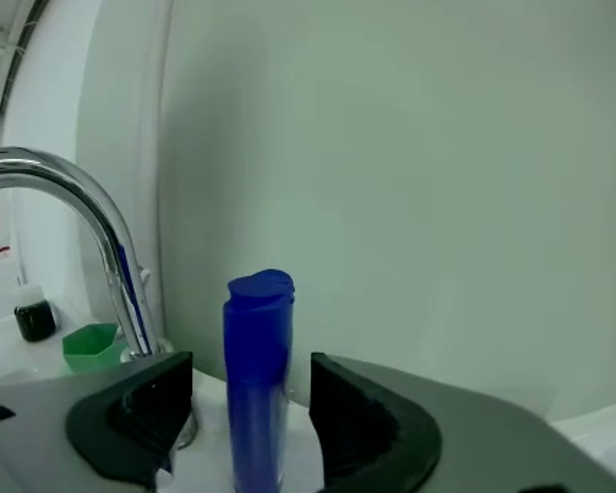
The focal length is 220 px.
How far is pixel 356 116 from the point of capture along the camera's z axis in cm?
25.5

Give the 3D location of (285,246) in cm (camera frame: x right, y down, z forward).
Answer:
(-3.0, 0.0, 29.6)

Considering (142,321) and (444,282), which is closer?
(142,321)

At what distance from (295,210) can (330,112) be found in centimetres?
13.5

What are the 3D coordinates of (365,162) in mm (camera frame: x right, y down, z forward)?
(71, -100, 261)

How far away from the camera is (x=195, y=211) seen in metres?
0.327

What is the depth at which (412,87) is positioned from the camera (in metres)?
0.234

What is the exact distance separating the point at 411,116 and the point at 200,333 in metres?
0.468

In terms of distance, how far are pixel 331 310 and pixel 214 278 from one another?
0.625ft

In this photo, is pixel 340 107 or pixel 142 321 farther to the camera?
pixel 340 107

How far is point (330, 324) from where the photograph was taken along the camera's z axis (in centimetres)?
29.5

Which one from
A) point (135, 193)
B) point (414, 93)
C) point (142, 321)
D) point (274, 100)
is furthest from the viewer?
point (135, 193)

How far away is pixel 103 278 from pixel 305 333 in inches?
14.00

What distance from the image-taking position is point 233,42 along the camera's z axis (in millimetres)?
271

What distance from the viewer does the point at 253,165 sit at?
0.293 metres

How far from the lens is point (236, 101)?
0.285 m

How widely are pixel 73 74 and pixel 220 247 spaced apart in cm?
44.0

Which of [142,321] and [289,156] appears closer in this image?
[142,321]

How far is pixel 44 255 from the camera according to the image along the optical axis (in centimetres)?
28.7

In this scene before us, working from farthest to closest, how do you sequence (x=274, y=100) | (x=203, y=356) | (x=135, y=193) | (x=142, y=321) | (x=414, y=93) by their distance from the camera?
(x=203, y=356) > (x=135, y=193) > (x=274, y=100) > (x=414, y=93) > (x=142, y=321)

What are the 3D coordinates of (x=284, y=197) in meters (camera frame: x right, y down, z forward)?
(-0.030, -0.066, 0.288)

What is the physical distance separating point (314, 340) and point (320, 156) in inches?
9.76

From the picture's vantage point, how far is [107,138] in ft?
0.819
